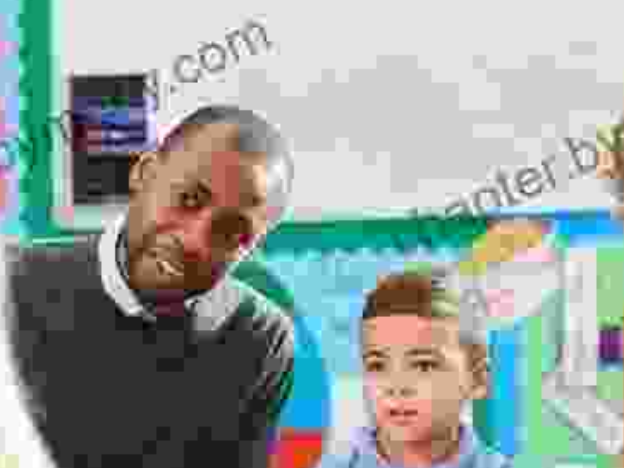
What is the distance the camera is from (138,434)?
324 centimetres

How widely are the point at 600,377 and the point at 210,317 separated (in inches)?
29.9

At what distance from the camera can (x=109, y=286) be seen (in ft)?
10.6

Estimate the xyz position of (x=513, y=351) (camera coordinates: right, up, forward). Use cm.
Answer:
(38, -22, 342)

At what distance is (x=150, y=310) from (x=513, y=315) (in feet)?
2.26

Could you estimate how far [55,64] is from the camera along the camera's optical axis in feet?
10.5

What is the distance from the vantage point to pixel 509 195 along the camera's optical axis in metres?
3.39

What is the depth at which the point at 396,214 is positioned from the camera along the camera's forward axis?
335 cm

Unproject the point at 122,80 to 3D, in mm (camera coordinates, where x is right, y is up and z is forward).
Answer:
(-333, 270, 3225)

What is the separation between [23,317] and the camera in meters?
3.18

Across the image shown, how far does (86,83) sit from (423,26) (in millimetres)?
618

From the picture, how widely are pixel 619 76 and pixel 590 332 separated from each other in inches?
19.1

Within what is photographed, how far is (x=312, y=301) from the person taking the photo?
333cm

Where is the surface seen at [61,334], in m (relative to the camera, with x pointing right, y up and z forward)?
(-0.44, -0.18, 3.21)

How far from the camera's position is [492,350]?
340cm

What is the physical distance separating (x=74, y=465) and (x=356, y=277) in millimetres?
613

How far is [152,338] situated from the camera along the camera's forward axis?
128 inches

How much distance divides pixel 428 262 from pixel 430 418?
426mm
